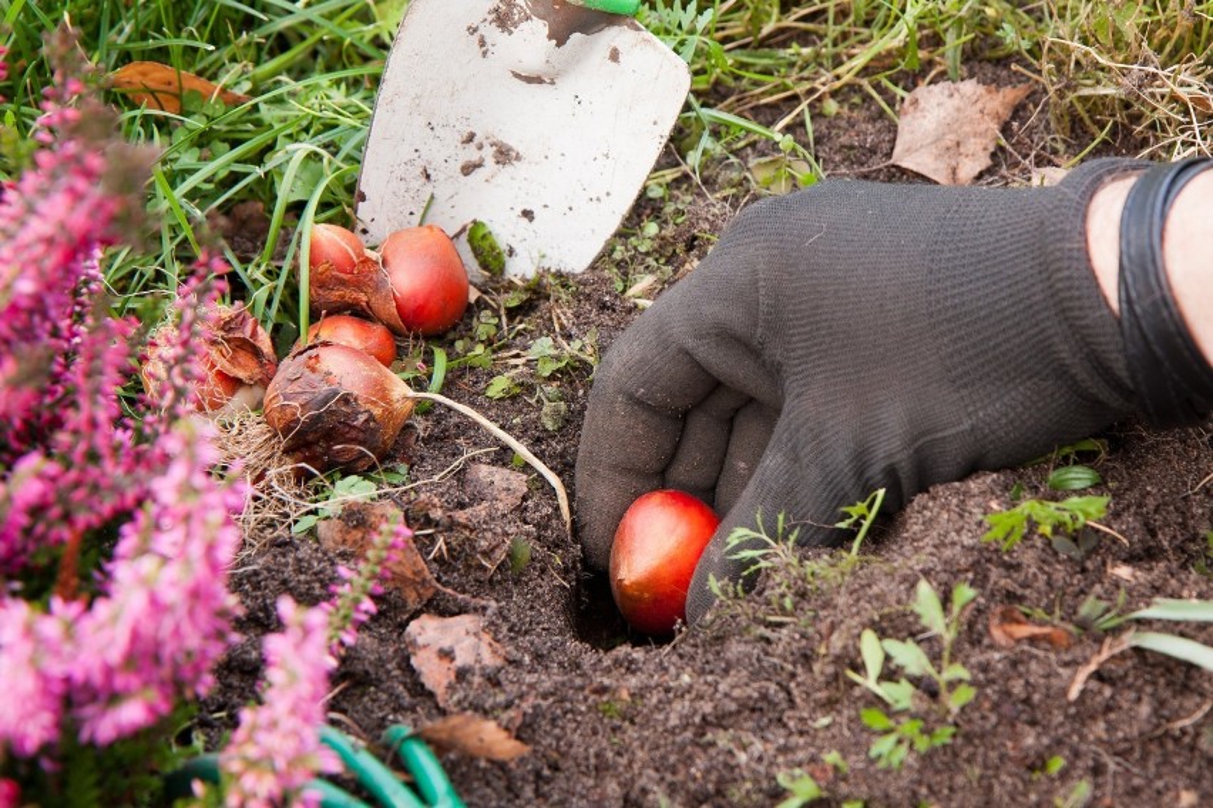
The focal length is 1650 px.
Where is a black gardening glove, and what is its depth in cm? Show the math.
Location: (854, 357)
Edge pixels: (577, 464), (1141, 165)
Span in pixels = sqrt((1141 - 577)^2 + (464 - 165)^2) = 638 px
Real span: about 16.3 cm
Distance = focal length * real span / span in pixels = 1650 * 16.3 / 638 = 42.2 cm
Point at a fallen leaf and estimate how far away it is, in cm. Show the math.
Location: (953, 128)
Edge pixels: (894, 164), (1025, 84)
Span in pixels = sqrt((1025 - 894)^2 + (164 - 84)^2) = 153 px
Real span: about 4.9 cm
Distance = focal length * real span / span in pixels = 1650 * 4.9 / 153 = 52.8 cm
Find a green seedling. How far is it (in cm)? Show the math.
Location: (916, 669)
Edge pixels: (886, 767), (957, 583)
Span in pixels = sqrt((957 - 886)^2 + (767 - 583)^2) = 197 px
Real span: about 4.3 cm
Distance = focal length * real span / span in pixels = 1650 * 4.3 / 197 = 36.0 cm
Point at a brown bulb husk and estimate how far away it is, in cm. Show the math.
Location: (336, 407)
Edge pixels: (265, 391), (403, 423)
Span in pixels = sqrt((403 - 265)^2 + (423 - 391)^2) = 142 px
Real span: about 3.9 cm
Distance = focal length * real span / span in pixels = 1650 * 3.9 / 142 = 45.3 cm
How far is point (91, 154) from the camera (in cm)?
30.5
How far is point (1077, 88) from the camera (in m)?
0.516
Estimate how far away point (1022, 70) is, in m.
0.533
